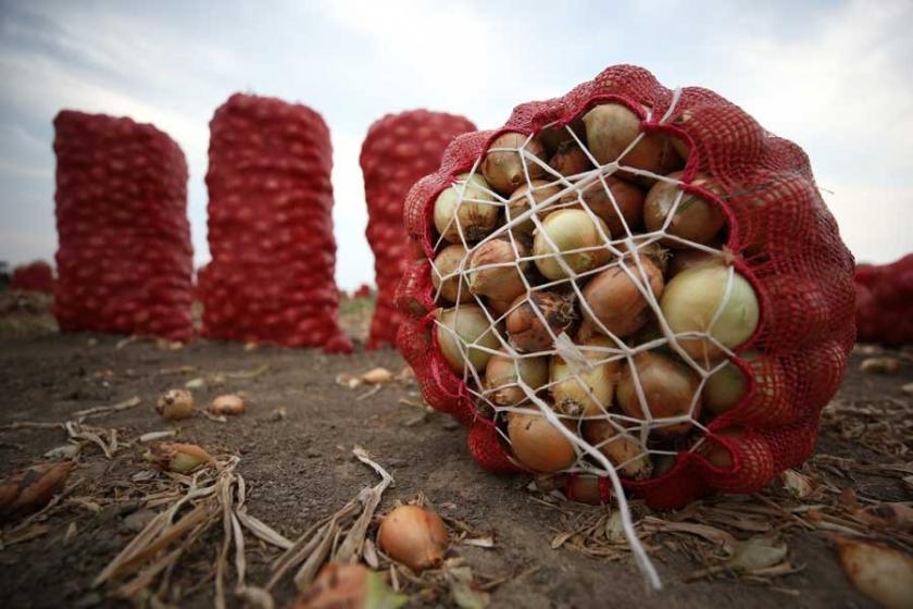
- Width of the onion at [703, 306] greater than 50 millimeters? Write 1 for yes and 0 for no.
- 1
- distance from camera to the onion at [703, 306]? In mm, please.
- Roughly 457 millimeters
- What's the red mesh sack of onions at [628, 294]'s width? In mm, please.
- Roughly 372 millimeters
